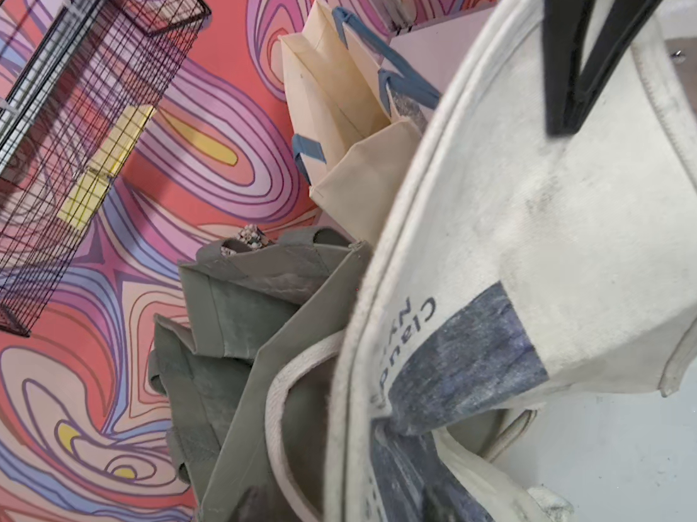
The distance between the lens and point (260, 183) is 74 cm.
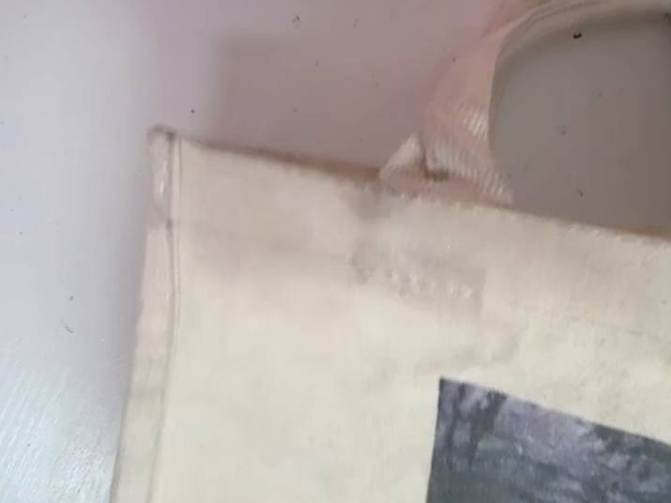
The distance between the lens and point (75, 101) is 25 cm.
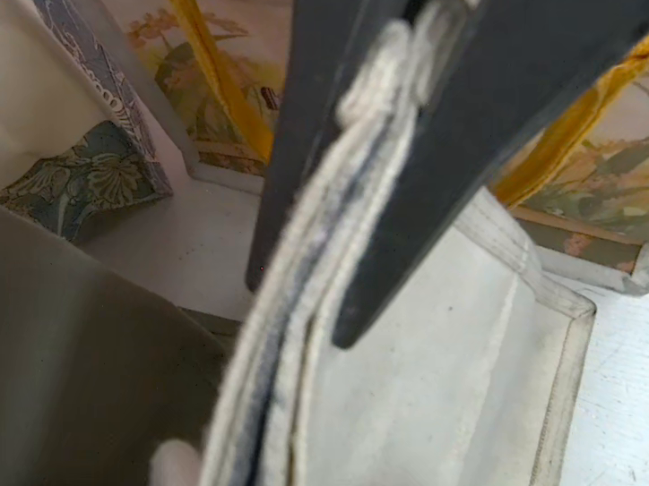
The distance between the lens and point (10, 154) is 36 cm.
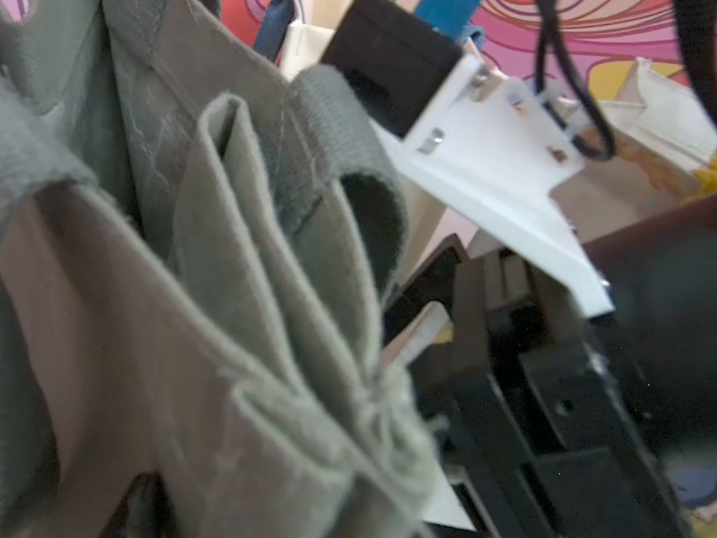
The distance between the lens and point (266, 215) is 8 cm.
